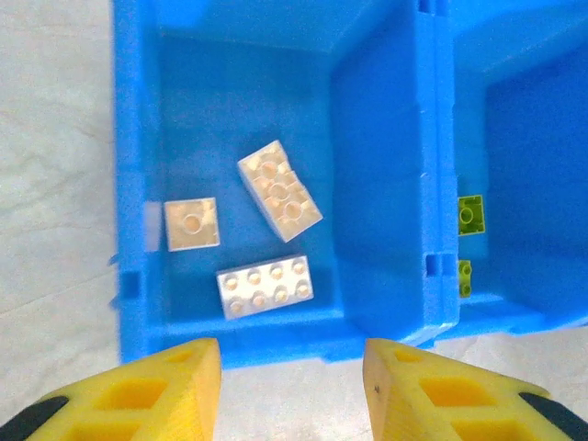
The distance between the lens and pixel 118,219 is fourteen centimetres.
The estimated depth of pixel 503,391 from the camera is six centimetres.
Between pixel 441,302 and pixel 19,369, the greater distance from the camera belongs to pixel 19,369.
